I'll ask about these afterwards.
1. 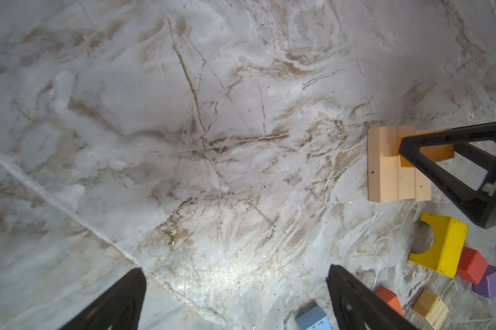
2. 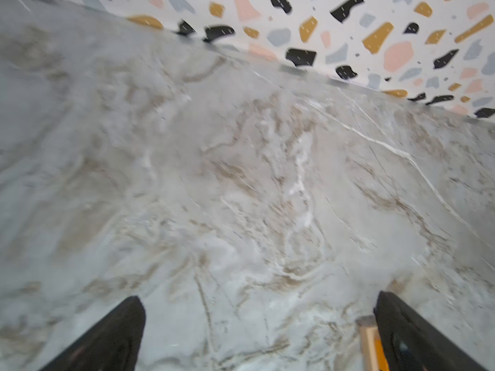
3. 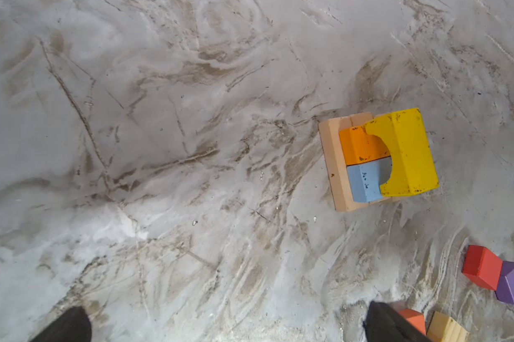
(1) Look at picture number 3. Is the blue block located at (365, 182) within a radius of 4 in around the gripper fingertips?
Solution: no
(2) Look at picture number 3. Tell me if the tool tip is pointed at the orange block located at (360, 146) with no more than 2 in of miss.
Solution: no
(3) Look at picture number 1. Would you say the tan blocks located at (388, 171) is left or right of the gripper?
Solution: Right, I think.
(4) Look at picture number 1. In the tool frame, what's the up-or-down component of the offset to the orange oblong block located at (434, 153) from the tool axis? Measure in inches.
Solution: 0.9 in up in the wrist view.
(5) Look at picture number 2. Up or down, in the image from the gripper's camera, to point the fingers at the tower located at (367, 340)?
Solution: Direction: down.
